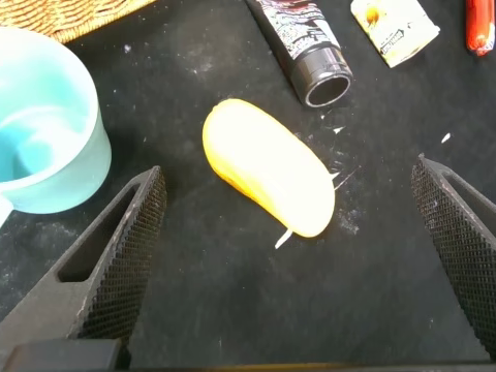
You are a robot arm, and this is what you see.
the long yellow mango located at (259, 158) to the teal mug located at (25, 150) dist (centimeters):
16.3
the long yellow mango len (centimeters):
11.5
the long yellow mango physical width (centimeters):
5.5
